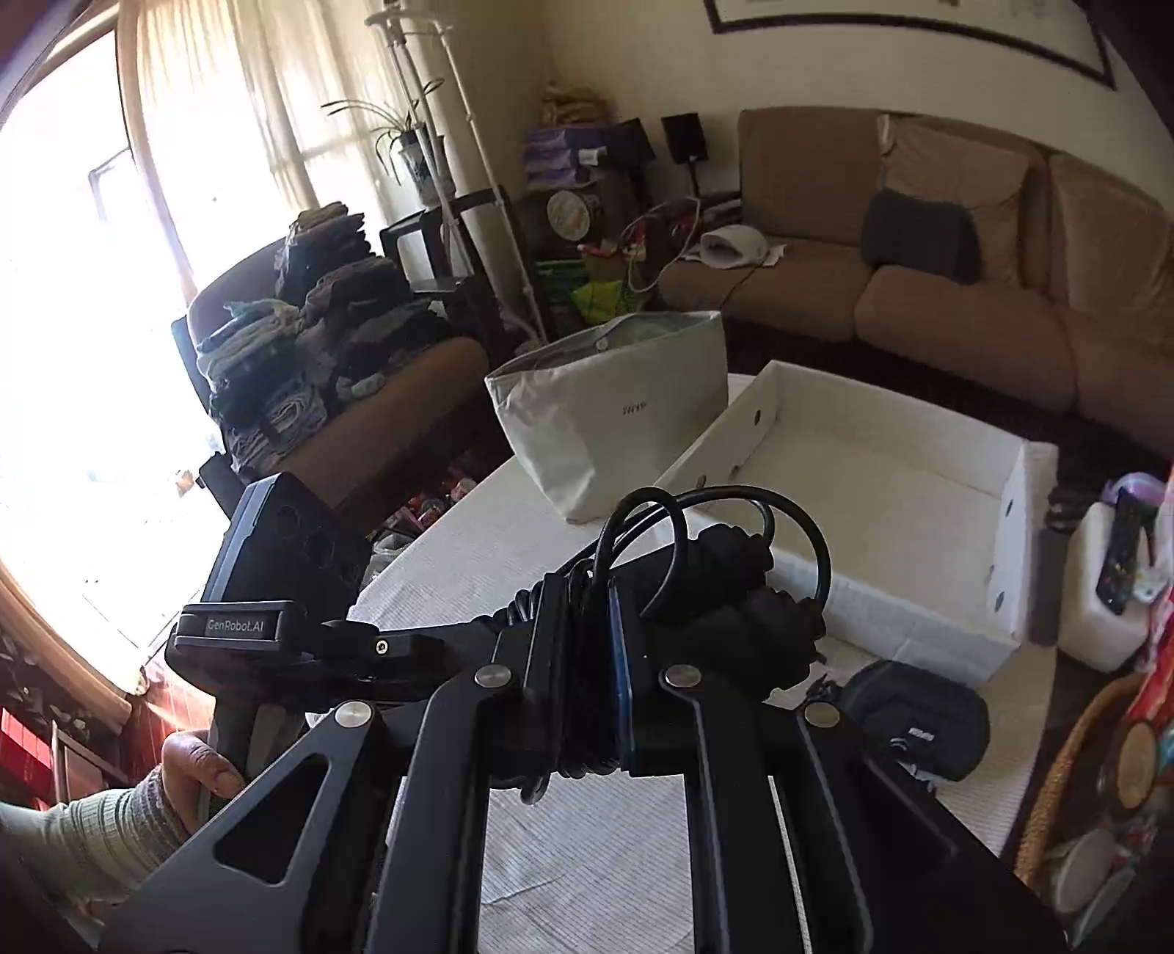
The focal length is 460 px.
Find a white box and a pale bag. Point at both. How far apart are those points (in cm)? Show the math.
White box: pixel (881, 514), depth ≈ 48.1 cm
Pale bag: pixel (624, 419), depth ≈ 53.7 cm
Gap across the image ≈ 34.6 cm
Depth gap = 53.7 - 48.1 = 5.6 cm
Total distance = √(gap across the image² + depth gap²) = √(34.6² + 5.6²) = 35.1 cm
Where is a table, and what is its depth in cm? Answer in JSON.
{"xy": [456, 544], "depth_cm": 64.2}
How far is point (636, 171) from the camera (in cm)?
173.0
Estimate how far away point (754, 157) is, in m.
1.31
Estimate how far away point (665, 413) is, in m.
0.55
